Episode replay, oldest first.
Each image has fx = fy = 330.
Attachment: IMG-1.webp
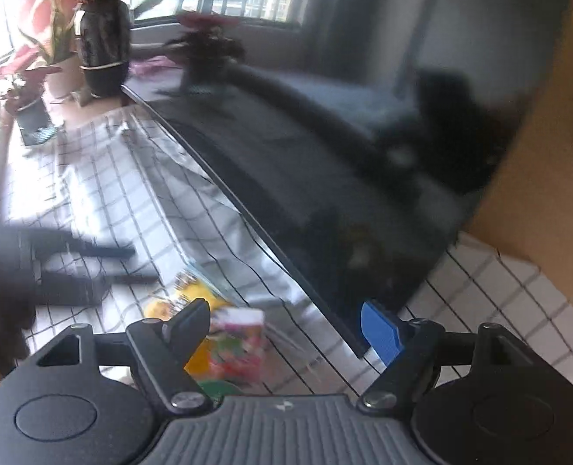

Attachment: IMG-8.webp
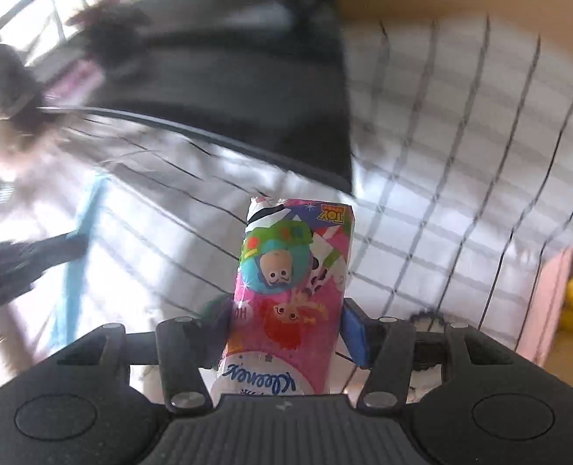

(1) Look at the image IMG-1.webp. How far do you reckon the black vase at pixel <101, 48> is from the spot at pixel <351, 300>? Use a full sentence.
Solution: The direct distance between the black vase at pixel <101, 48> and the spot at pixel <351, 300> works out to 0.757 m.
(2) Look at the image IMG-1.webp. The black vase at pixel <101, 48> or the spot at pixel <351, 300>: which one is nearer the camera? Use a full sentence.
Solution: Out of the black vase at pixel <101, 48> and the spot at pixel <351, 300>, closest to the camera is the spot at pixel <351, 300>.
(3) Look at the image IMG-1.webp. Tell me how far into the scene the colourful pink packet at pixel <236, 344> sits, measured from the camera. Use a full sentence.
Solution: Relative to the camera, the colourful pink packet at pixel <236, 344> sits at a depth of 0.274 m.
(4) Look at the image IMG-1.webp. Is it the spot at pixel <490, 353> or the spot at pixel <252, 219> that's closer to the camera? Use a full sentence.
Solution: Comparing the spot at pixel <490, 353> and the spot at pixel <252, 219>, the smaller distance from the camera belongs to the spot at pixel <490, 353>.
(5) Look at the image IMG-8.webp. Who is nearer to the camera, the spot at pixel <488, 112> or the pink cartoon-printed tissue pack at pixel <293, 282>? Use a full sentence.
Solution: Comparing the spot at pixel <488, 112> with the pink cartoon-printed tissue pack at pixel <293, 282>, the nearer to the camera is the pink cartoon-printed tissue pack at pixel <293, 282>.
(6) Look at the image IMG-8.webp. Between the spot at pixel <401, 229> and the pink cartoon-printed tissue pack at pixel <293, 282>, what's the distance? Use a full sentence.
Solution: The distance of the spot at pixel <401, 229> from the pink cartoon-printed tissue pack at pixel <293, 282> is about 0.231 m.
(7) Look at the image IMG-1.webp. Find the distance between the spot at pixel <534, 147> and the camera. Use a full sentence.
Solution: The spot at pixel <534, 147> has a depth from the camera of 0.199 m.
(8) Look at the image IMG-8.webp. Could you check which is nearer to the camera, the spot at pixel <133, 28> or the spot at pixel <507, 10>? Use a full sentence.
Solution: Comparing the spot at pixel <133, 28> with the spot at pixel <507, 10>, the nearer to the camera is the spot at pixel <507, 10>.
